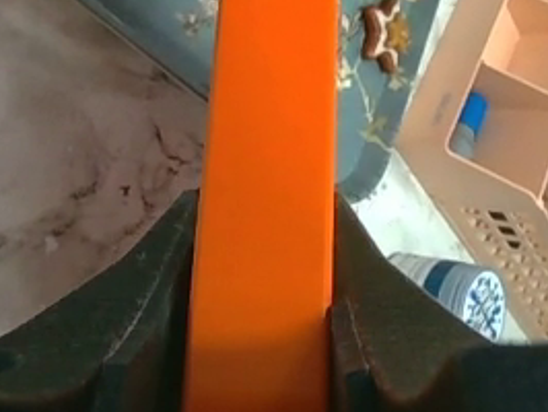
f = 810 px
### What is the true 3D distance from point (215, 279) to point (448, 312)? Use centimeters. No need to be exact.
3 cm.

### What is the true 3D distance from point (448, 83) to point (126, 188)? Use centimeters. No need to be exact.
28 cm.

### What is the true 3D distance from point (270, 15) to point (128, 13)? Use centimeters. No need to be exact.
29 cm.

### Which of these two is further from the camera: point (126, 188), point (215, 279)?
Point (126, 188).

### how much behind point (448, 312) is point (448, 38)
Use centimeters. No need to be exact.
51 cm.

### Is it point (448, 83) or point (128, 13) that's farther from the camera?
Point (448, 83).

### Compute the depth of point (270, 15) in camera coordinates. Use centimeters. No need to be exact.
11 cm.

